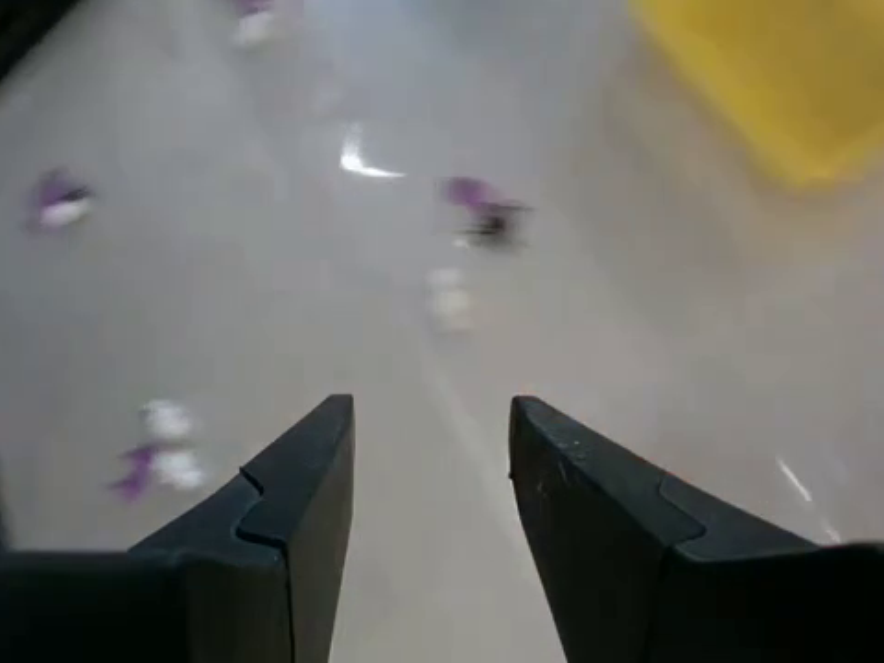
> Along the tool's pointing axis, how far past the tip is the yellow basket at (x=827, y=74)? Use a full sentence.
Along the tool axis, the yellow basket at (x=827, y=74) sits beyond the tool tip by 20.2 centimeters.
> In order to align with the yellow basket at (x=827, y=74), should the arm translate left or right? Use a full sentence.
In this image, the yellow basket at (x=827, y=74) sits on the gripper's right.
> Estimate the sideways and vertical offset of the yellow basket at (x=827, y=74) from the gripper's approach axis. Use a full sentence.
In the end effector's frame, pointing the fingers straight at the yellow basket at (x=827, y=74) calls for a shift of 19.2 centimeters to the right and 6.9 centimeters up.
